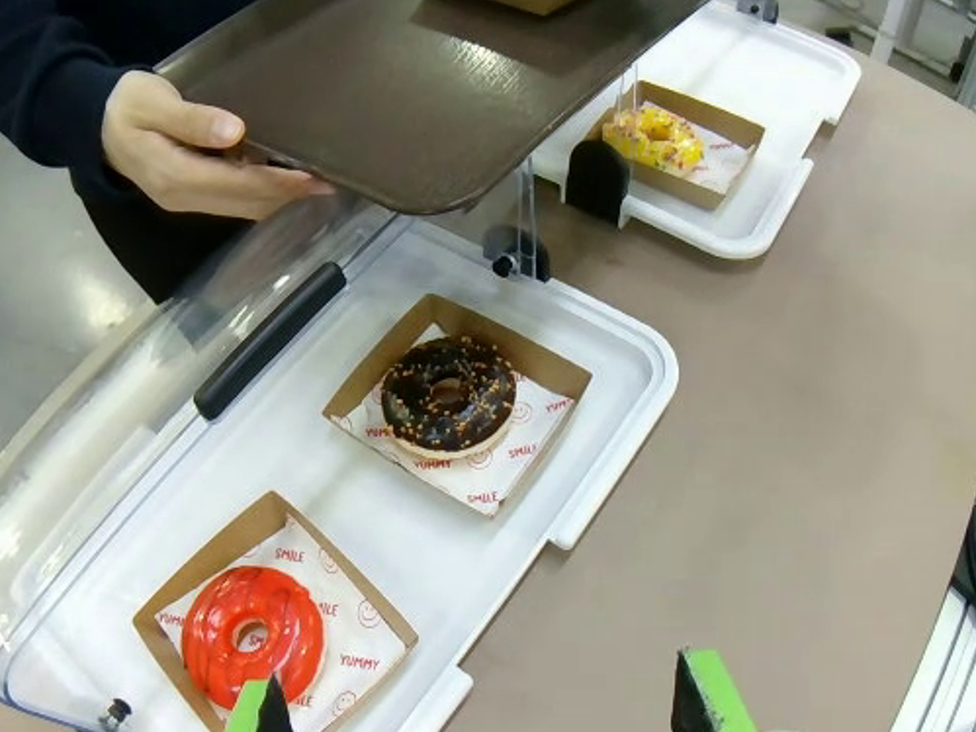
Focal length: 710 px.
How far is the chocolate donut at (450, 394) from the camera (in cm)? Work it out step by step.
Real size ≈ 9.2 cm
Edge pixels: (382, 406), (515, 386)
Size in pixels = sqrt((515 - 382)^2 + (406 - 386)^2) = 134 px
Distance = focal length * real size / size in pixels = 710 * 9.2 / 134 = 48.7 cm
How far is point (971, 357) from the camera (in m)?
0.513
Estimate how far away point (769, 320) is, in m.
0.538
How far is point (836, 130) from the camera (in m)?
0.652
